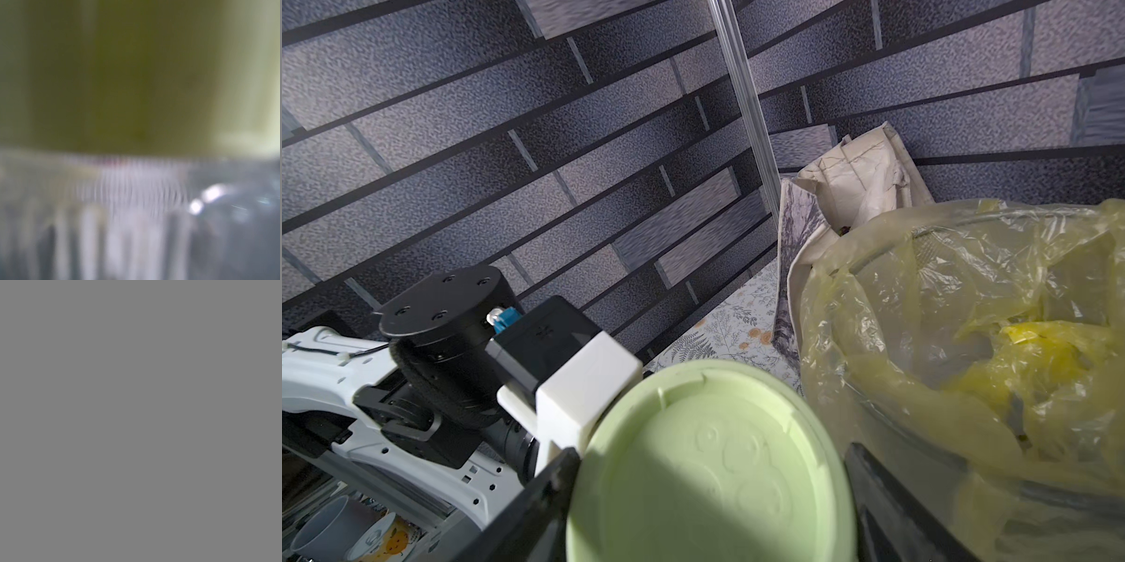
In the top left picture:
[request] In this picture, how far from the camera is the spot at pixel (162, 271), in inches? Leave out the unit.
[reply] 3.5
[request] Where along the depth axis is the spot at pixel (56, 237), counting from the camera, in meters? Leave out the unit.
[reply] 0.075
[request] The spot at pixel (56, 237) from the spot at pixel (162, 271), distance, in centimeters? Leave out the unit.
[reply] 6.0
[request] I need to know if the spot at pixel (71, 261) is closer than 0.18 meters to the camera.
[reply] Yes.
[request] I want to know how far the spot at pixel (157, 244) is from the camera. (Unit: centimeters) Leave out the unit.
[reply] 8.4
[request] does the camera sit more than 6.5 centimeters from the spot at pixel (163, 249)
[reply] Yes.
